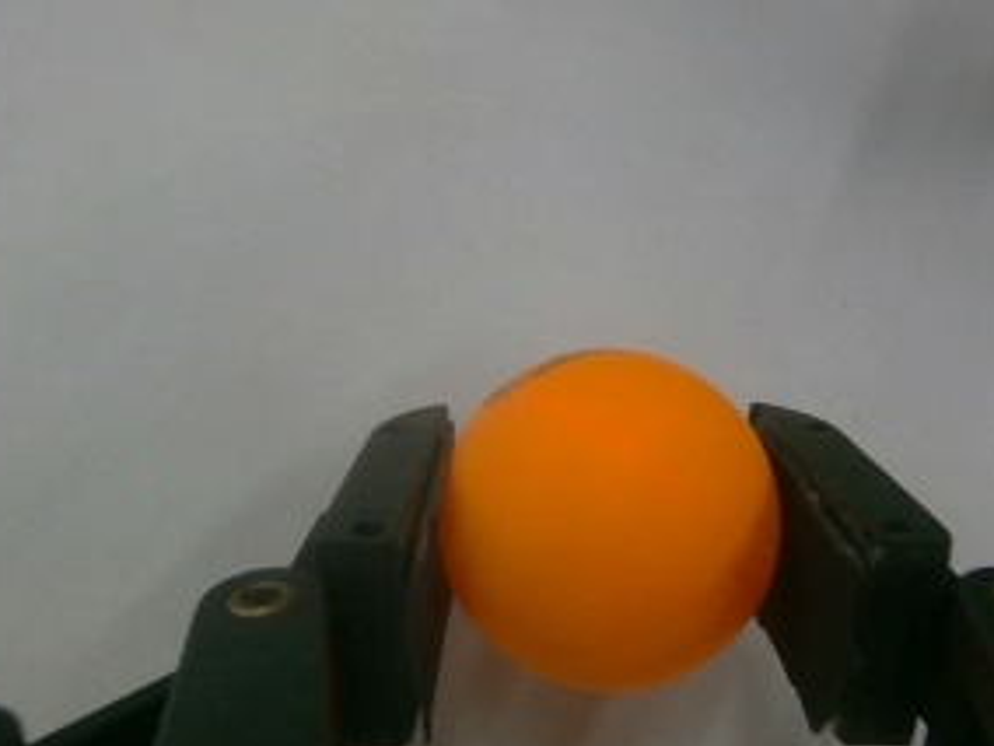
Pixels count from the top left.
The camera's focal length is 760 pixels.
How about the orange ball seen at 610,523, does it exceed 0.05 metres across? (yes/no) No
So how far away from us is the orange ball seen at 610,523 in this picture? 0.072 metres
